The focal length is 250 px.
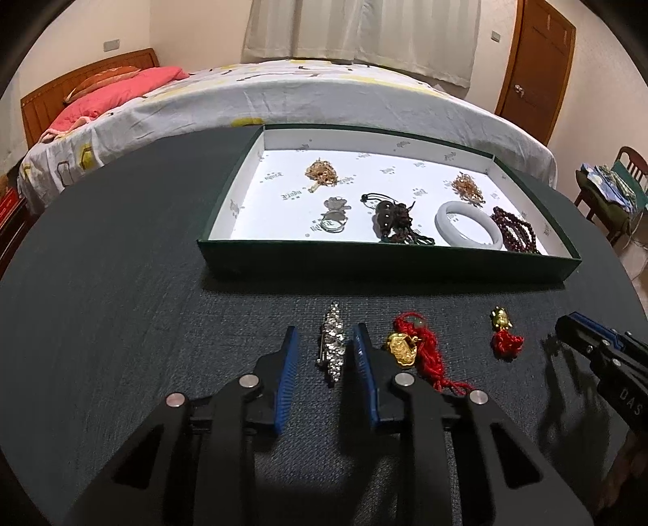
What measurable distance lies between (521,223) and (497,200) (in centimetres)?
5.6

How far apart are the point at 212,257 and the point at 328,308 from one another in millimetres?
72

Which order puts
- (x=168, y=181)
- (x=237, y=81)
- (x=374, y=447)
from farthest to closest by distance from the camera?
1. (x=237, y=81)
2. (x=168, y=181)
3. (x=374, y=447)

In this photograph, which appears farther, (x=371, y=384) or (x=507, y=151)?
(x=507, y=151)

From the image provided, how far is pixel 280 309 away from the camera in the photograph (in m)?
0.14

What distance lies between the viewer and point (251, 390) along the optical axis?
2.76 inches

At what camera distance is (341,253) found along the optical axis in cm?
12.9

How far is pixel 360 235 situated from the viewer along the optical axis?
180 mm

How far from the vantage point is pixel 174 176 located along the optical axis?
24.7cm

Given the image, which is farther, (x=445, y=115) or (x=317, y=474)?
(x=445, y=115)

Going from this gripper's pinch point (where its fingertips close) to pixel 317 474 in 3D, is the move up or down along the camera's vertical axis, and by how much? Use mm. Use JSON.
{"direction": "down", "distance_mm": 56}

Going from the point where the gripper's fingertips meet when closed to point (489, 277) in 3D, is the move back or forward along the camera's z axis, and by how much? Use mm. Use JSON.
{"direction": "forward", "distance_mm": 24}

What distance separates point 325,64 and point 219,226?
148.6 cm

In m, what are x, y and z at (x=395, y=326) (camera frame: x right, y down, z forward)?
(0.039, 0.031, 0.135)

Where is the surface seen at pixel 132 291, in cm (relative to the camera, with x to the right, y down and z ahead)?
(-13.9, 1.4, 13.7)

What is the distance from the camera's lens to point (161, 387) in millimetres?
100

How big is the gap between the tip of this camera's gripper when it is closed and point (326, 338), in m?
0.006

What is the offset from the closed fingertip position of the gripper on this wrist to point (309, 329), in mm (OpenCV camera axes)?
(-9, -4, 2)

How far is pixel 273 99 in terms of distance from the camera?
406 millimetres

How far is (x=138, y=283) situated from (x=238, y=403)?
0.14m

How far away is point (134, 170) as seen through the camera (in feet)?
0.89

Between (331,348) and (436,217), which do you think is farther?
(436,217)

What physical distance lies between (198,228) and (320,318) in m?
0.13

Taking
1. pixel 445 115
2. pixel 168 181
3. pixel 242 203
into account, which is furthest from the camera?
pixel 445 115

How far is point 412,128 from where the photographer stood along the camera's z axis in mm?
429

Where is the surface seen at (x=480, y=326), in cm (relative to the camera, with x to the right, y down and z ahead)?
(10.1, 3.6, 13.8)

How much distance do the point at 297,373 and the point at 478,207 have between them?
245 mm
